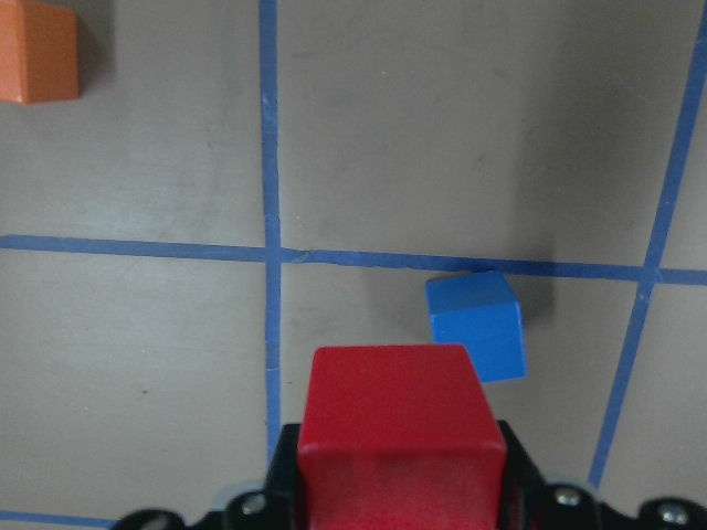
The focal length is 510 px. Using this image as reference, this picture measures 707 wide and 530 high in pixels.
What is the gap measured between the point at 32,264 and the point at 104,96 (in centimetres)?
12.5

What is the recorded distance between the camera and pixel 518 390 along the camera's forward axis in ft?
1.164

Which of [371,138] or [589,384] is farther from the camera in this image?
[589,384]

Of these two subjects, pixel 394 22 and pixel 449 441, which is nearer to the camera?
pixel 449 441

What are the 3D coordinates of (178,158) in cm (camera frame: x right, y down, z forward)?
(-10.8, -6.5, 31.2)

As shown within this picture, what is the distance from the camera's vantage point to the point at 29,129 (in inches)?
12.21

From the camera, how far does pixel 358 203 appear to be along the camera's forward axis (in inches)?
12.42

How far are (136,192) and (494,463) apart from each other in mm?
276

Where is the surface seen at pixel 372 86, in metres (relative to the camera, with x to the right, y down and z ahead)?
(0.010, -0.102, 0.292)

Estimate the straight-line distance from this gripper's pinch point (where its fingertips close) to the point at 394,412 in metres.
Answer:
0.031

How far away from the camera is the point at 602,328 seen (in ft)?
1.102

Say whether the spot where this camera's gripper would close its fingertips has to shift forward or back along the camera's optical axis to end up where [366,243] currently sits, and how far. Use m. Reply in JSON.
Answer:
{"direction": "forward", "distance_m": 0.164}

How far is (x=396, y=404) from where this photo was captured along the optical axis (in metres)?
0.138

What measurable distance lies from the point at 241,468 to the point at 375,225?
21.6 cm

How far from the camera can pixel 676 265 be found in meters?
0.319

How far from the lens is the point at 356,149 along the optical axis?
30.5 centimetres

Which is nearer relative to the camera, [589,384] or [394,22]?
[394,22]

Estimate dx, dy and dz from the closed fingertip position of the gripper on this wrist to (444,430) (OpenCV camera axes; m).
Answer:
(0.010, -0.016, -0.032)

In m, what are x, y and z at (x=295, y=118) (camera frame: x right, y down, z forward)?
(-0.035, -0.086, 0.300)

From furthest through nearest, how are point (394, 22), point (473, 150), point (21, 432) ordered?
point (21, 432) > point (473, 150) > point (394, 22)

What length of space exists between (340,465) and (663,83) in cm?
28.0

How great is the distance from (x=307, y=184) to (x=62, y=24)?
0.512 feet

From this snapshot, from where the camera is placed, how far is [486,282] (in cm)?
31.0

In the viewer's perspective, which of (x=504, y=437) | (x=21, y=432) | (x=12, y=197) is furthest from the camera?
(x=21, y=432)

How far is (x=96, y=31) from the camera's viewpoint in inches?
11.40

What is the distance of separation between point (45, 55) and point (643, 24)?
1.039 ft

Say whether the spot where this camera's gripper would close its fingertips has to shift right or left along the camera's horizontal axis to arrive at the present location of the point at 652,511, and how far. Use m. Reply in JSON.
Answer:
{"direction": "right", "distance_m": 0.048}
